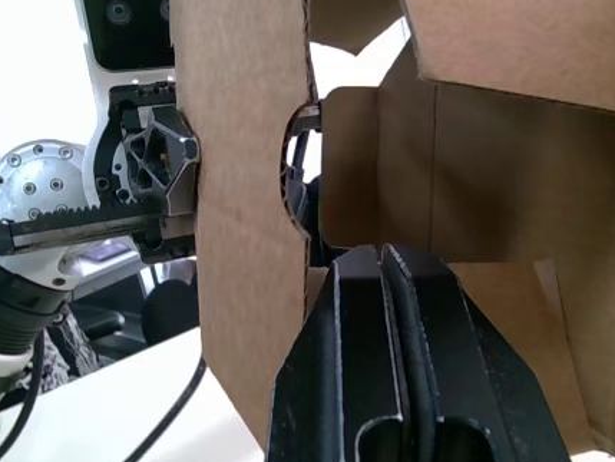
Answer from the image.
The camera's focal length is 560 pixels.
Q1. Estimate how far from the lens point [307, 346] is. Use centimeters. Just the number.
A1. 6.9

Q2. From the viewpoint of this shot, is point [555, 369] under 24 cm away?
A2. Yep.

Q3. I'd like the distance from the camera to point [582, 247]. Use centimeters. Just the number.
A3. 10.5

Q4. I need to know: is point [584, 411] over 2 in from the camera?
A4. Yep.

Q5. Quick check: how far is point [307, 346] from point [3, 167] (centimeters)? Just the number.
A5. 23.5

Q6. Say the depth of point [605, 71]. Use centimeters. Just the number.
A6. 7.7

